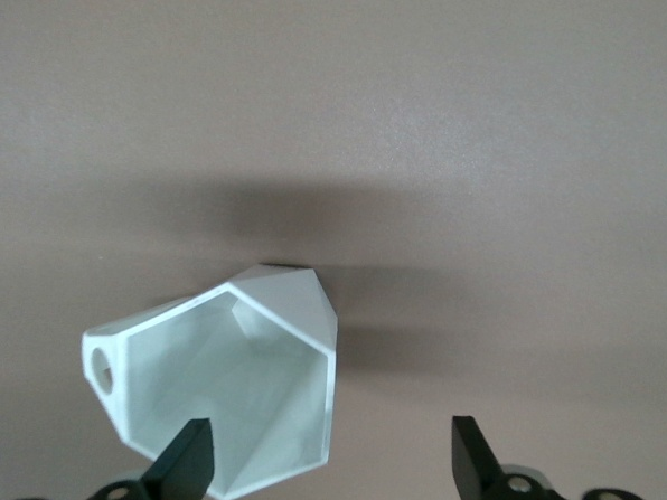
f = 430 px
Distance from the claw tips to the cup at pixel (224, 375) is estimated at 3.3 inches.
